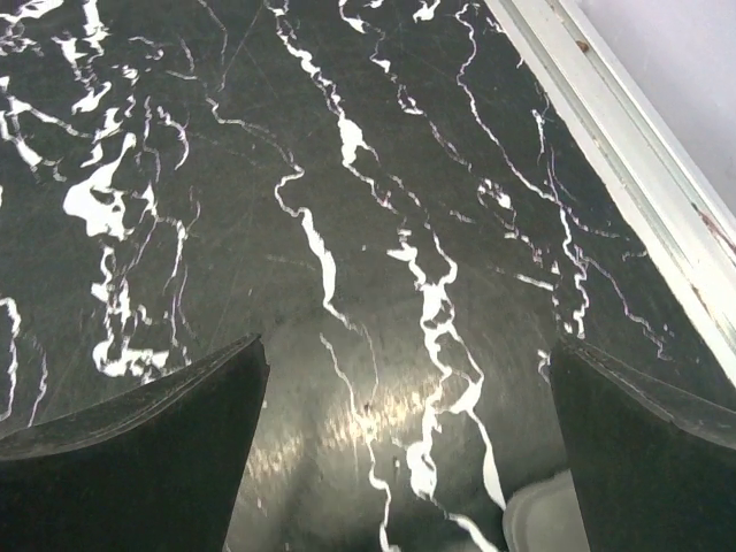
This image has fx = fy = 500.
<question>I'm trying to figure out how much farther back the surface at x=216, y=144 is than the surface at x=414, y=493. Any idea (centimetres)?</question>
<answer>6.6cm</answer>
<question>Need depth of the surface at x=635, y=510 from the camera. Measure in centimetres.</question>
<answer>8.7cm</answer>
<question>How far off is the surface at x=453, y=524 from whoever took this picture (centimetres)?</question>
<answer>19.0cm</answer>
<question>how far is it the surface at x=453, y=524 to the surface at x=216, y=144
Measure in centimetres.</question>
<answer>20.9cm</answer>
<question>what is distance of the surface at x=322, y=331 to the camera
Measure in centimetres.</question>
<answer>22.1cm</answer>
<question>What depth does the camera see the surface at x=54, y=54 at (centimetres)?</question>
<answer>28.6cm</answer>
<question>Distance between the surface at x=635, y=510 and the surface at x=303, y=38 please
Measure in centimetres.</question>
<answer>28.1cm</answer>
